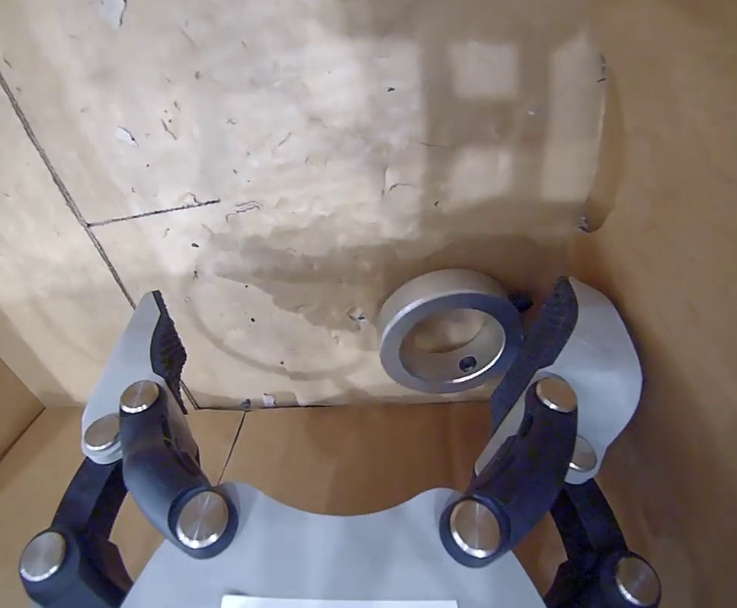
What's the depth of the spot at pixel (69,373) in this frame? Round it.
approx. 20 centimetres
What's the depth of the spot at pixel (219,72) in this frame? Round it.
approx. 10 centimetres
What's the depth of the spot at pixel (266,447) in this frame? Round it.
approx. 19 centimetres
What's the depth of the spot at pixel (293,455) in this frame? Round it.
approx. 18 centimetres
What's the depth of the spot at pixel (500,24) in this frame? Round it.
approx. 9 centimetres
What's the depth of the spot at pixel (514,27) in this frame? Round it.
approx. 9 centimetres
